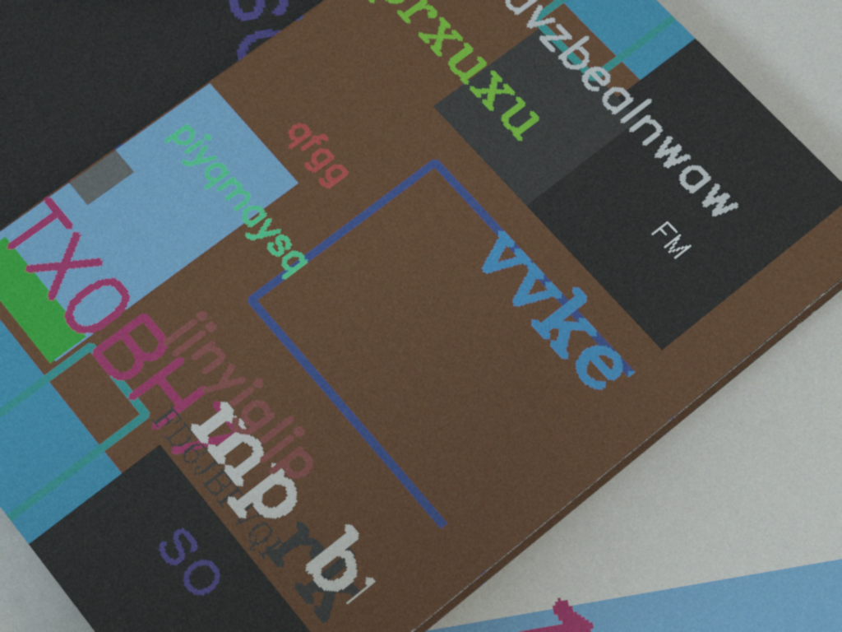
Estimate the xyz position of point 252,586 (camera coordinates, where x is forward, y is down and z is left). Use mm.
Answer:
(371, 56, 35)

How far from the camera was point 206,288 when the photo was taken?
15.58 inches

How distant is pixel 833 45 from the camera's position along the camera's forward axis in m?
0.428

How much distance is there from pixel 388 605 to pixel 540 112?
0.119 meters

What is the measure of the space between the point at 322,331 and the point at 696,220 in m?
0.087

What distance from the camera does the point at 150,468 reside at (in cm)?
38.0

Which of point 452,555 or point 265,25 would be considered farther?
point 265,25

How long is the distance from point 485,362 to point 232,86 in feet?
0.292

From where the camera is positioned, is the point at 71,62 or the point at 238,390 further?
the point at 71,62

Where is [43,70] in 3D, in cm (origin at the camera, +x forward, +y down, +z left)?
(43.0, -5.9, 9.0)

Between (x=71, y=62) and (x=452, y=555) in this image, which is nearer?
(x=452, y=555)

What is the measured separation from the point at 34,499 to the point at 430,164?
11.4 centimetres

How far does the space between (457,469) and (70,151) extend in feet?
0.401

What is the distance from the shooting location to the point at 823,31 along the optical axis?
0.430 metres

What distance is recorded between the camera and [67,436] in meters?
0.383

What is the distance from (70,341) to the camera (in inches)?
15.42

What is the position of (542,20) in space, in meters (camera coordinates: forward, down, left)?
(0.419, -0.069, -0.028)

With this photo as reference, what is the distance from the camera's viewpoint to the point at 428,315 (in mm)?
392

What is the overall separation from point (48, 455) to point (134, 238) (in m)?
0.053

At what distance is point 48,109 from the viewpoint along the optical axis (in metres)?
0.426

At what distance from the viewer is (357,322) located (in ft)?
1.286
